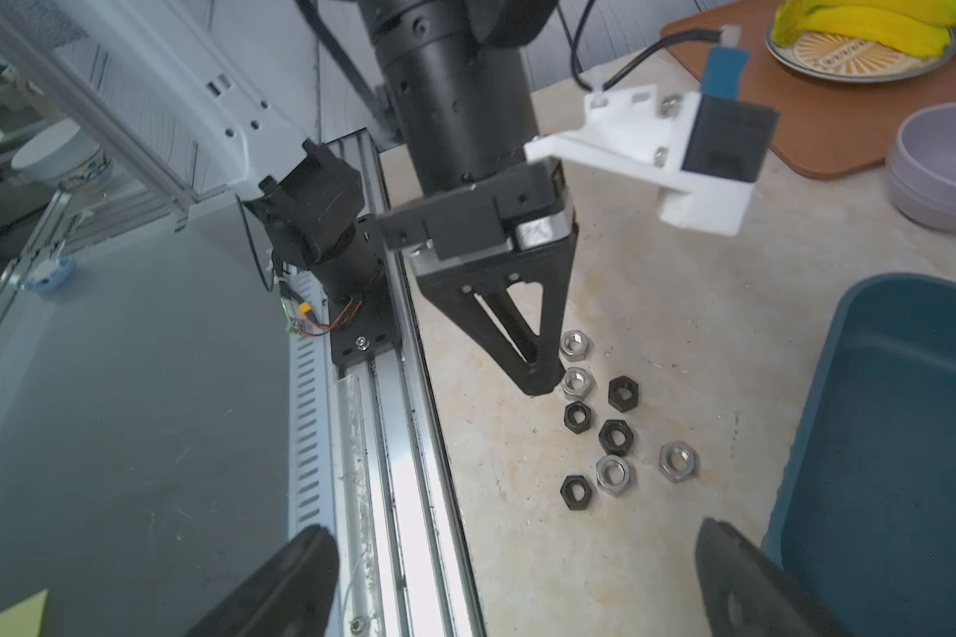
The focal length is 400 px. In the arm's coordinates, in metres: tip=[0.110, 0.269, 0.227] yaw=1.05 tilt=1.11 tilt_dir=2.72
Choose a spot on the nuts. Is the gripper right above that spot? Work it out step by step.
Nuts: pixel (616, 435)
Where the gripper would land: (584, 591)
Gap right in the image ≈ 0.034 m
Gap up in the image ≈ 0.094 m
Image right, in the arm's axes = (cos(yaw), sin(yaw)) = (cos(1.05), sin(1.05)) = (0.498, 0.867)
Image up, in the arm's axes = (-sin(yaw), cos(yaw)) = (-0.867, 0.498)
Move = gap right × image right + gap up × image up = 0.034 × (0.498, 0.867) + 0.094 × (-0.867, 0.498) = (-0.065, 0.076) m
Goal = tip + move = (0.110, 0.269) + (-0.065, 0.076) = (0.045, 0.345) m
Length of the move = √((-0.065)² + 0.076²) = 0.100 m
Lined up (within 0.02 m)? 0.100 ≥ 0.02, so no
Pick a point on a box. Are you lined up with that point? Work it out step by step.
Box: pixel (946, 446)
Where the gripper would land: (584, 591)
Gap right in the image ≈ 0.247 m
Gap up in the image ≈ 0.075 m
Image right, in the arm's axes = (cos(yaw), sin(yaw)) = (cos(1.05), sin(1.05)) = (0.498, 0.867)
Image up, in the arm's axes = (-sin(yaw), cos(yaw)) = (-0.867, 0.498)
Move = gap right × image right + gap up × image up = 0.247 × (0.498, 0.867) + 0.075 × (-0.867, 0.498) = (0.058, 0.251) m
Goal = tip + move = (0.110, 0.269) + (0.058, 0.251) = (0.168, 0.520) m
Length of the move = √(0.058² + 0.251²) = 0.258 m
Lined up (within 0.02 m)? 0.258 ≥ 0.02, so no
